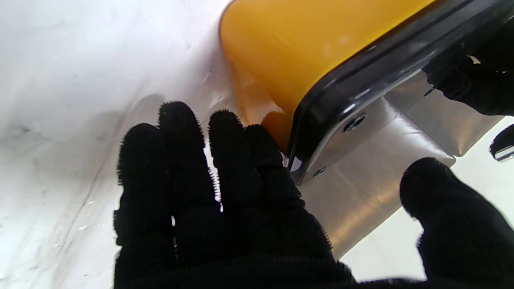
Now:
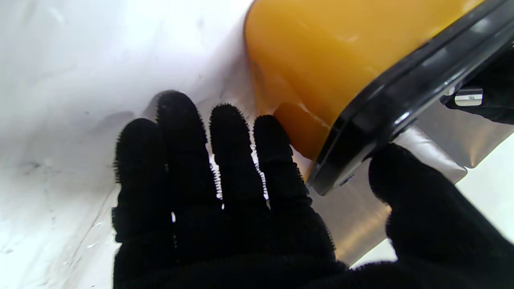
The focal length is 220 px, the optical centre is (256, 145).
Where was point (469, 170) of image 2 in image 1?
[457, 158]
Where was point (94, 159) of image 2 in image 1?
[85, 128]
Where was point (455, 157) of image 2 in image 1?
[444, 146]
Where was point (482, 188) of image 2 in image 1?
[470, 175]
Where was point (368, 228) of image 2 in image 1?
[361, 216]
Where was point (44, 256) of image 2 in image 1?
[35, 235]
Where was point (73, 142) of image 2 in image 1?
[62, 107]
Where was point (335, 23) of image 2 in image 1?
out of view
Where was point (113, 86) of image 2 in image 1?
[102, 49]
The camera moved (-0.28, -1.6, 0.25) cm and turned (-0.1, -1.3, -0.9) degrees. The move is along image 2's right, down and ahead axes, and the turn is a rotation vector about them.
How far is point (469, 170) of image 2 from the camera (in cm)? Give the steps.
Same point in image 1: (457, 158)
Lens distortion: small
Without the rotation = (457, 158) rotated by (0.1, 1.3, 0.9) degrees = (466, 161)
Parallax in y = 161 - 170 = -9 px, too small to triangulate
Depth by eye ~ 40.9 cm
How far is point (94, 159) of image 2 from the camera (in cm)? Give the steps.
Same point in image 1: (85, 128)
Lens distortion: small
Without the rotation = (85, 128) rotated by (0.1, 1.3, 0.9) degrees = (93, 125)
Parallax in y = 125 - 159 = -34 px
Pixels from centre = 125 - 145 = -20 px
Depth = (focal length * move down - pixels from centre * move ahead) / parallax = (220 * (-1.6) - (-20) * 0.25) / (-34) = (-352 - (-5)) / (-34) = -347 / (-34) = 10.2 cm
